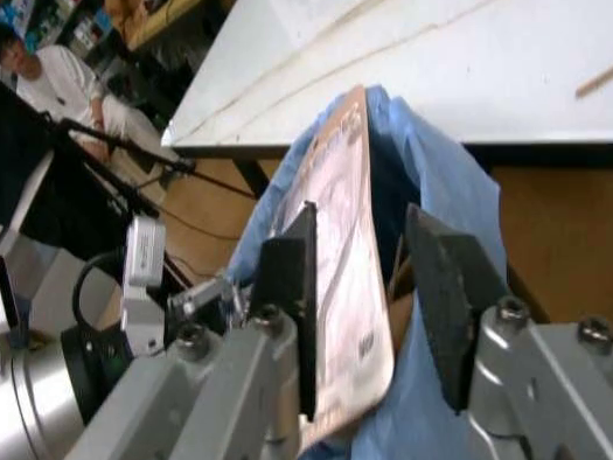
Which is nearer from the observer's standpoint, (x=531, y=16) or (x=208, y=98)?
(x=531, y=16)

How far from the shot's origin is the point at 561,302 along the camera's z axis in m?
0.923

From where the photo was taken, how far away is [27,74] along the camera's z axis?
2.203 metres

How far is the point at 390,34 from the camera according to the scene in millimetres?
437

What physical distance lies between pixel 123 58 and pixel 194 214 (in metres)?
0.904

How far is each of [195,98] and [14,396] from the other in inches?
25.92

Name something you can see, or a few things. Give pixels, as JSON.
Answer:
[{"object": "package", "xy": [347, 274]}]

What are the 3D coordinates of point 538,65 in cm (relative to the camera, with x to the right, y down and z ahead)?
(17.9, -9.5, 28.2)

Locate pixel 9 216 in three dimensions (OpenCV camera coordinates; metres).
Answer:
(-0.795, -0.027, 1.044)

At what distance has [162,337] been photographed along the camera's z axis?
0.292 meters

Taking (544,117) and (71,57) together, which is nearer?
(544,117)

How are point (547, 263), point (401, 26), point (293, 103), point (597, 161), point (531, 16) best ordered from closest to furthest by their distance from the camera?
point (597, 161) → point (531, 16) → point (401, 26) → point (293, 103) → point (547, 263)

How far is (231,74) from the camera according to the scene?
0.749 meters

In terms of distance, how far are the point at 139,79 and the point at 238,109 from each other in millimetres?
2086

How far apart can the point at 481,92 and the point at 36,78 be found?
8.698ft

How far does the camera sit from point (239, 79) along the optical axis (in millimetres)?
707

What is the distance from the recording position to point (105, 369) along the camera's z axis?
0.921ft

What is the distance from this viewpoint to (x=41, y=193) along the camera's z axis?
110.8 centimetres
